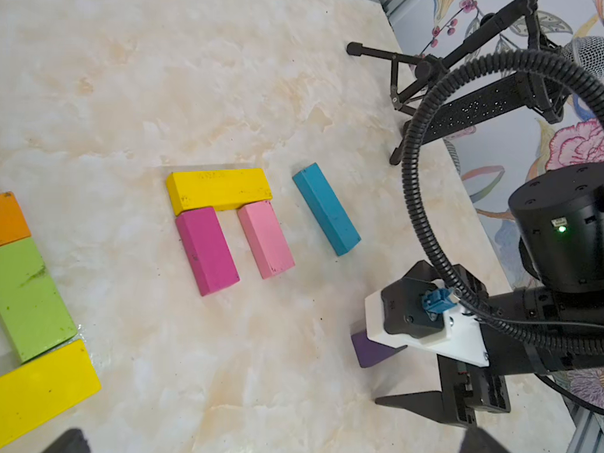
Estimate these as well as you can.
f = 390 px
The forward offset of the pink block near (266, 239) from the gripper's fingertips along the approach axis is 23 cm.
The horizontal offset in the image from the tool tip to the pink block near (266, 239) is 1 cm left.
Measured against the claw, the magenta block near (206, 249) lies left.
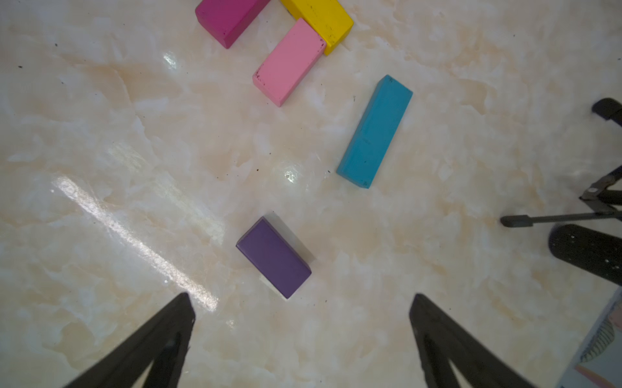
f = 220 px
The forward offset of the purple block near (272, 256) from the gripper's fingertips along the approach axis is 7 cm.
The horizontal offset in the image from the tool tip to the teal block near (374, 131) is 6 cm right.
Measured against the claw, the purple block near (272, 256) lies left.
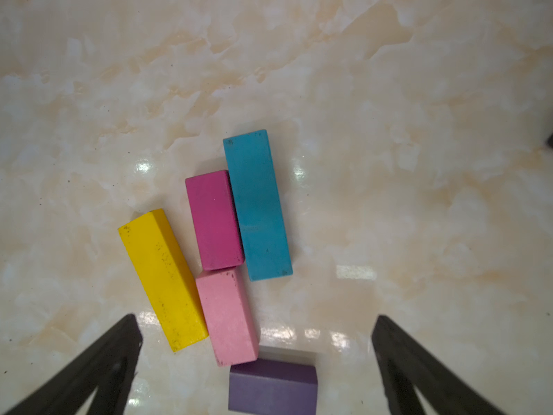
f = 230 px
The forward offset of the magenta block near (213, 219) from the gripper's fingertips along the approach axis is 7 cm.
The horizontal offset in the image from the tool tip to the long yellow block near (164, 277) is 7 cm left.
Measured against the claw, the magenta block near (213, 219) lies left.
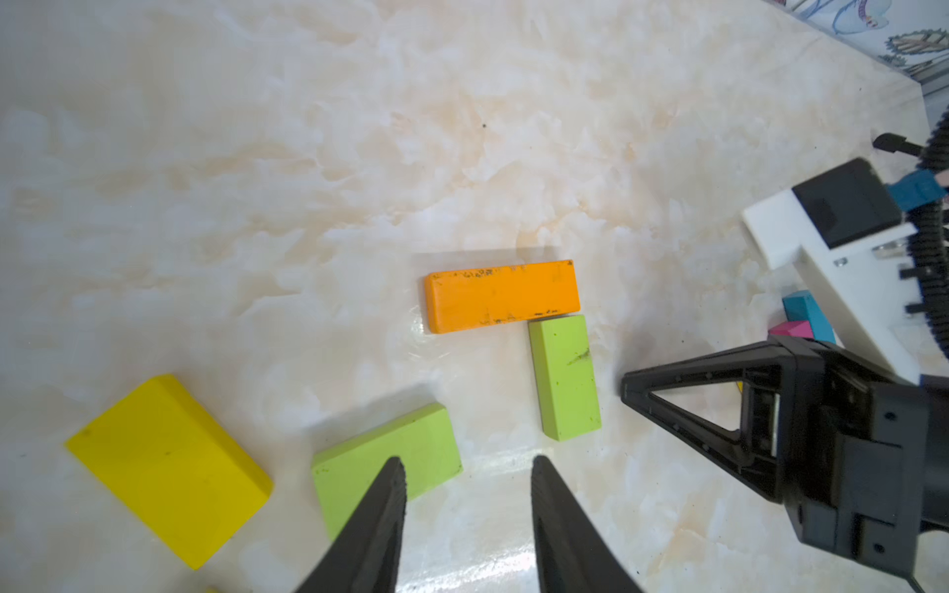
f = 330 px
The forward offset of the orange block near (499, 295) from the gripper's fingertips along the approach axis is 9 cm.
The horizontal offset in the image from the tool tip to the yellow block near (169, 470) is 11 cm left.
Measured against the claw, the lime block near (566, 378) lies right.
